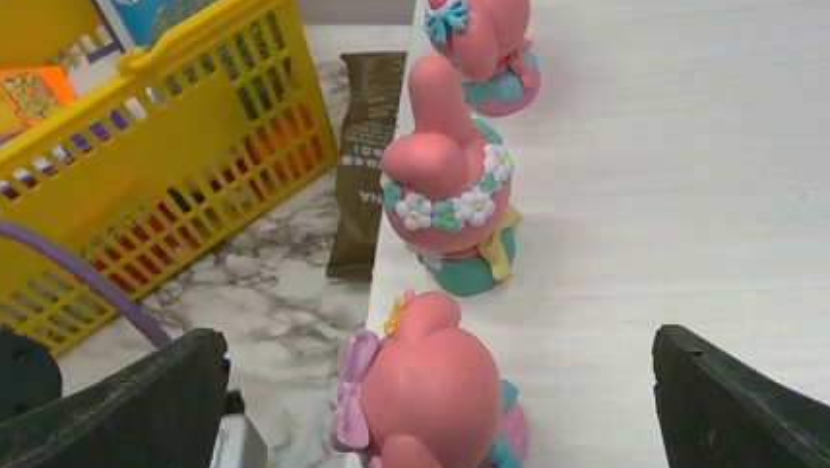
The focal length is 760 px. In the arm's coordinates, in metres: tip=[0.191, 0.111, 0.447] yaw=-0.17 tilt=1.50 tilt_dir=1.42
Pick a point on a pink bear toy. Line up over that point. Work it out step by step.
Pink bear toy: pixel (433, 422)
Going straight down, the gripper lands at: (480, 438)
Gap right in the picture ≈ -0.009 m
Gap up in the picture ≈ 0.000 m
Picture right, in the arm's axes = (cos(yaw), sin(yaw)) = (cos(-0.17), sin(-0.17)) = (0.986, -0.169)
Picture up, in the arm's axes = (-sin(yaw), cos(yaw)) = (0.169, 0.986)
Move = gap right * picture right + gap up * picture up = -0.009 * (0.986, -0.169) + 0.000 * (0.169, 0.986) = (-0.009, 0.002) m
Goal = tip + move = (0.191, 0.111) + (-0.009, 0.002) = (0.182, 0.113) m
Distance to move = sqrt((-0.009)^2 + 0.002^2) = 0.009 m
Already lined up (within 0.02 m)? 0.009 < 0.02, so yes
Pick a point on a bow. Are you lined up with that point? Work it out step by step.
Bow: pixel (351, 435)
Going straight down, the gripper lands at: (480, 438)
Gap right in the picture ≈ -0.029 m
Gap up in the picture ≈ -0.001 m
Picture right, in the arm's axes = (cos(yaw), sin(yaw)) = (cos(-0.17), sin(-0.17)) = (0.986, -0.169)
Picture up, in the arm's axes = (-sin(yaw), cos(yaw)) = (0.169, 0.986)
Move = gap right * picture right + gap up * picture up = -0.029 * (0.986, -0.169) + (-0.001) * (0.169, 0.986) = (-0.029, 0.004) m
Goal = tip + move = (0.191, 0.111) + (-0.029, 0.004) = (0.162, 0.115) m
Distance to move = sqrt((-0.029)^2 + 0.004^2) = 0.029 m
Lined up (within 0.02 m)? 0.029 >= 0.02, so no
